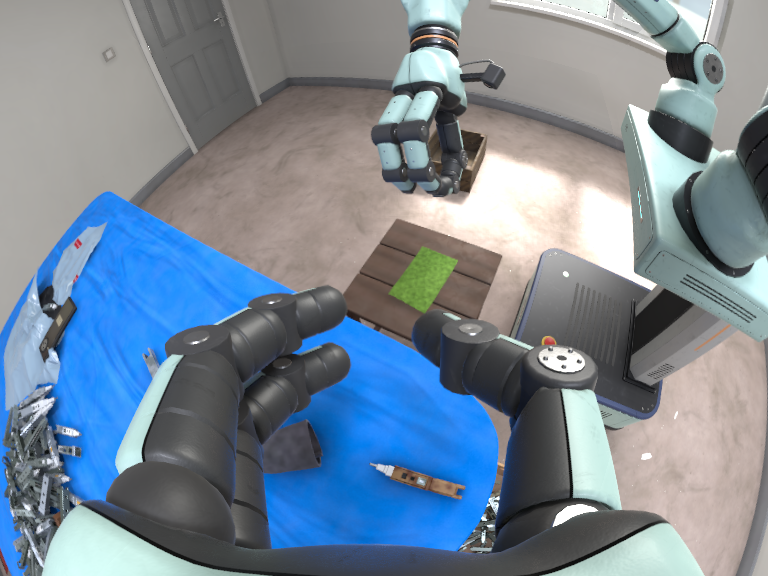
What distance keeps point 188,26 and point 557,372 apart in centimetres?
303.6

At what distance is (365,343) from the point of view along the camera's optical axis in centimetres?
36.5

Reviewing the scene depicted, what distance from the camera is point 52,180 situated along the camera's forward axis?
1191 mm

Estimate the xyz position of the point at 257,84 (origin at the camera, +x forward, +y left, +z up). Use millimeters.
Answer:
(2467, 1240, 1994)

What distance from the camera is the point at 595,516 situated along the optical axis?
3.0cm

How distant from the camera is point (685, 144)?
14.78 inches

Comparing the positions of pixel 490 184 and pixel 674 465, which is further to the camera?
pixel 490 184

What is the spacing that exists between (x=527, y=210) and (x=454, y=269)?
0.944 meters

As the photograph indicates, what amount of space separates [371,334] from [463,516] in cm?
23.0

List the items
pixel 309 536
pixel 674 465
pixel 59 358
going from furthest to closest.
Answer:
1. pixel 674 465
2. pixel 59 358
3. pixel 309 536

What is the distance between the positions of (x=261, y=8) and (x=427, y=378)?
11.217 ft

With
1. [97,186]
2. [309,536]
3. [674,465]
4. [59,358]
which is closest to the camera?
[309,536]

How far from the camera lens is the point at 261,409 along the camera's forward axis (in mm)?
107

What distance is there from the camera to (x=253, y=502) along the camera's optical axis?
67 mm

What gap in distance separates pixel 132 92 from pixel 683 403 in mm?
3714

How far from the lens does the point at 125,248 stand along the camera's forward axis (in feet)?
1.736

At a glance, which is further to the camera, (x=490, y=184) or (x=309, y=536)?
(x=490, y=184)

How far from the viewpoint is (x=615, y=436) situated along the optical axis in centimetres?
83.9

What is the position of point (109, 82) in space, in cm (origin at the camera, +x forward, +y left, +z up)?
(126.5, 193.5, 144.9)

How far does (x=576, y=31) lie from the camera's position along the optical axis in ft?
4.159

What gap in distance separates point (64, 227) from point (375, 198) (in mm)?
2269

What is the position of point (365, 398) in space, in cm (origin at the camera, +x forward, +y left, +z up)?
(32.9, 2.0, -12.0)

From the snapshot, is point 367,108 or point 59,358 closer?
point 59,358
